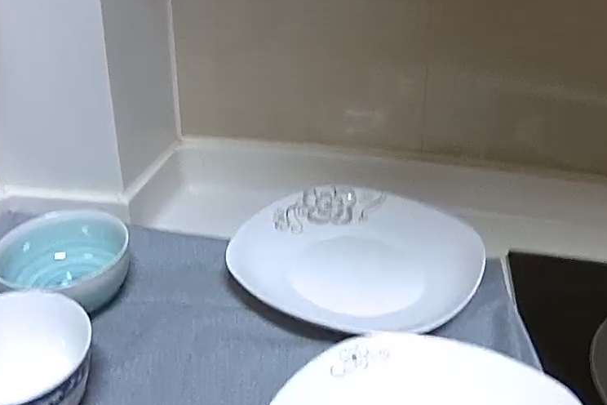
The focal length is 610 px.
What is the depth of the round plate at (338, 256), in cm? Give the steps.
Physical span ≈ 20.8 cm
Opposite edges: (240, 229), (475, 291)
Apparent span = √((475 - 240)² + (291 - 229)²) = 243 px
Depth = focal length · physical span / apparent span = 610 · 20.8 / 243 = 52.2 cm
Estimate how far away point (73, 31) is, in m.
0.477
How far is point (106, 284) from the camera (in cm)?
47.2
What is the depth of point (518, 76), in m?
0.552
